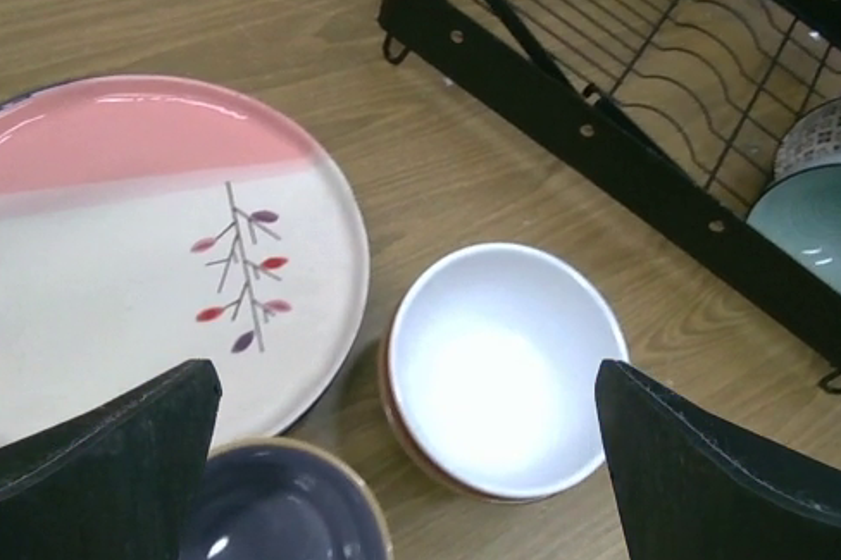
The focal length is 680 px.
The lateral shift required before the jaws line up with the pink-and-cream plate near (116, 228) is 14.5 centimeters left.
The left-right offset of the bowl near (500, 340) with respect to the end effector is 4.1 centimeters right.
For the fingertips to be even with the bowl near (500, 340), the arm must advance 12.1 centimeters.
For the fingertips to be even with the pink-and-cream plate near (116, 228), the arm must advance 14.8 centimeters.
